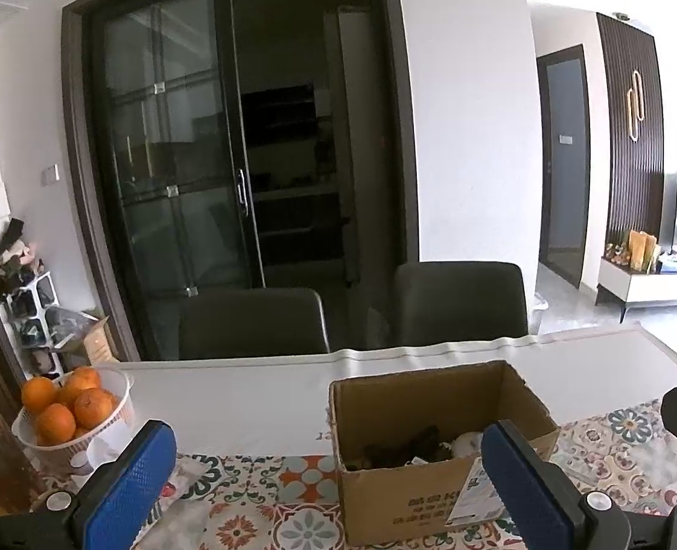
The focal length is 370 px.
Quick one: depth of the surface at column 490, row 321? Reply in plain English. -> The camera sees the surface at column 490, row 321 at a depth of 0.94 m.
Depth to the surface at column 66, row 143, please. Reply in plain English. -> Measured from the camera, the surface at column 66, row 143 is 1.38 m away.
I'm checking: the surface at column 607, row 259 further than 1 m from the camera? -> yes
Can you tell how far the surface at column 522, row 102 is from the camera? Reply in plain English. -> The surface at column 522, row 102 appears at a camera distance of 1.39 m.
When you look at this photo, can you tell me which of the two, the surface at column 241, row 301 or the surface at column 612, row 258, is positioned farther away from the camera that took it? Reply in plain English. -> Between the surface at column 241, row 301 and the surface at column 612, row 258, the one lying at greater depth is the surface at column 612, row 258.
What's the z-distance of the surface at column 275, row 46 from the camera? Reply in plain English. -> Judging by eye, the surface at column 275, row 46 is 2.57 m from the camera.
Q: distance between the surface at column 241, row 301 and the surface at column 490, row 321? Reply in plain English. -> A straight line from the surface at column 241, row 301 to the surface at column 490, row 321 would be 0.65 m long.
